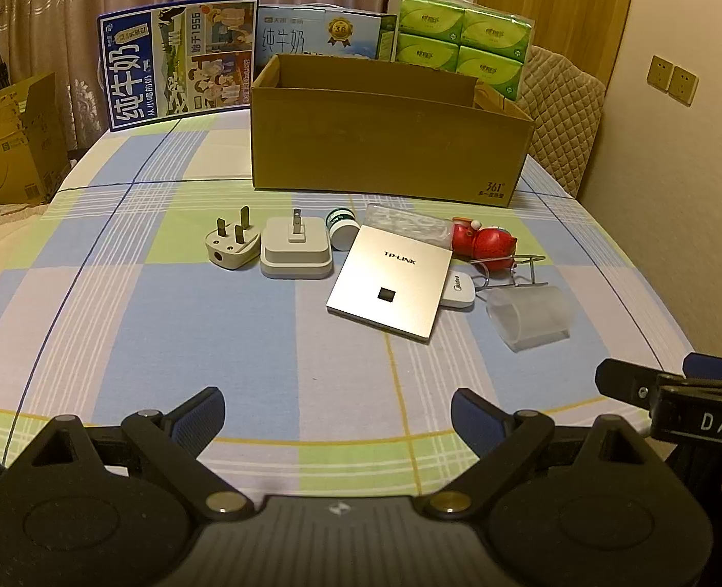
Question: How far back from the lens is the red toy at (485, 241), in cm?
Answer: 35.3cm

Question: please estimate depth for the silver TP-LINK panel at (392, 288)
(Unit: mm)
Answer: 312mm

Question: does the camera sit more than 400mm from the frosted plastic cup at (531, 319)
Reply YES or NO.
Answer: NO

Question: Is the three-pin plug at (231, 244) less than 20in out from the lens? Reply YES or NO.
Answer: YES

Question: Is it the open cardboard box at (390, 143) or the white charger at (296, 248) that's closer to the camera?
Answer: the white charger

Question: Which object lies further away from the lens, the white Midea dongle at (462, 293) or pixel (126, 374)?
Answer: the white Midea dongle at (462, 293)

